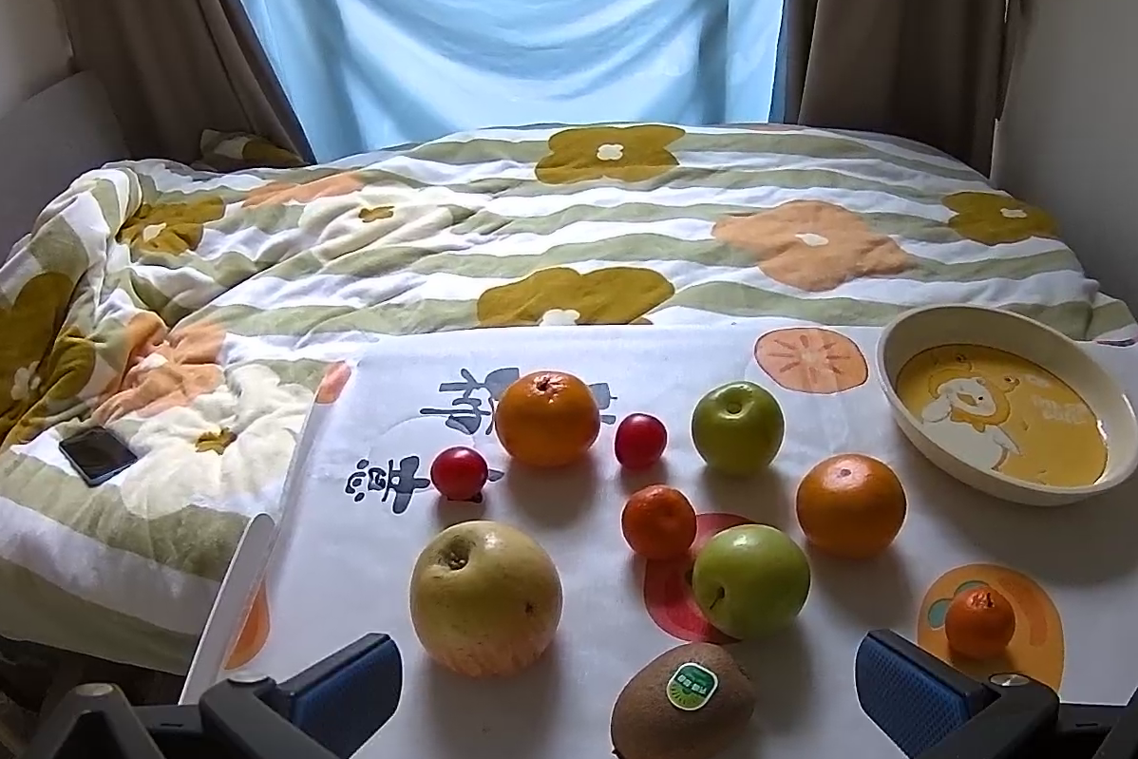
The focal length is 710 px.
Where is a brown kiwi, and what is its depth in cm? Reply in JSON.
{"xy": [653, 734], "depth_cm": 27.7}
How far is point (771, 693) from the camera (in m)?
0.318
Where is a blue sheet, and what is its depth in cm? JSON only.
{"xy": [605, 1], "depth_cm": 138.3}
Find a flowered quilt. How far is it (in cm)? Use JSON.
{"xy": [173, 306], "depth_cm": 94.2}
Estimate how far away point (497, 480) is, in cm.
42.0
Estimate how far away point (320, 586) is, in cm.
36.5
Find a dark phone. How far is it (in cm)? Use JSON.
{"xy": [94, 451], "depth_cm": 72.9}
